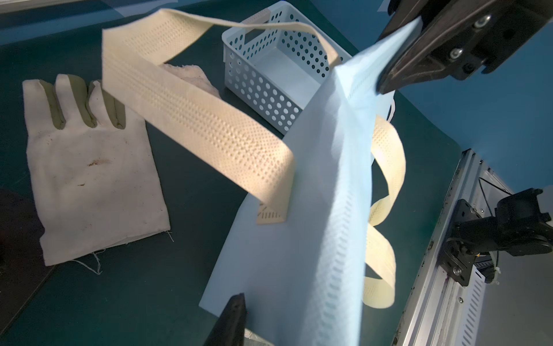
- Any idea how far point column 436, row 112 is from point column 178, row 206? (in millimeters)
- about 706 mm
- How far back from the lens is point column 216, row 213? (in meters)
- about 0.287 m
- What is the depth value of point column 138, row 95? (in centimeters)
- about 8.7 cm
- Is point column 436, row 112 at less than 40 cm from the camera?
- no
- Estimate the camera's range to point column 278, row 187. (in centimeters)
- about 8.2 cm
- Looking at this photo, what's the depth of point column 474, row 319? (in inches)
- about 14.6 in
